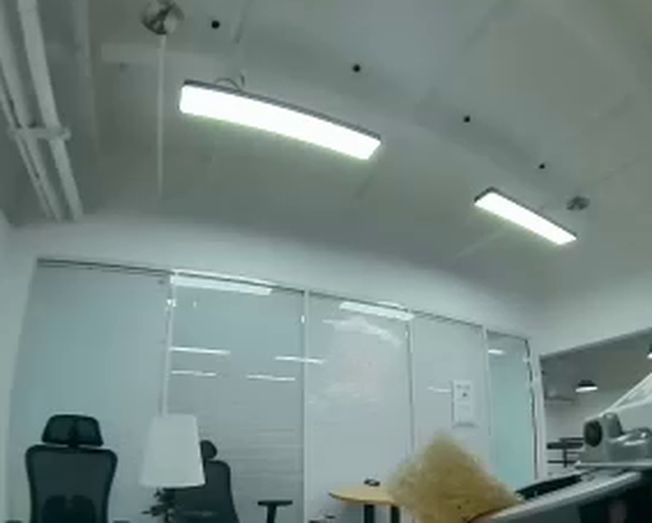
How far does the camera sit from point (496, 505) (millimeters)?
146 millimeters.
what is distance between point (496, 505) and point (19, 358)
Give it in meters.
2.962 meters.
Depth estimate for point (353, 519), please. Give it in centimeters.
225.5 centimeters.
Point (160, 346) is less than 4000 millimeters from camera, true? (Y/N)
Y.
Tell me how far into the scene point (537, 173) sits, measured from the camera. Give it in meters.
3.662 meters.
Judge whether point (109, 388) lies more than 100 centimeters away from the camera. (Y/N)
Y.
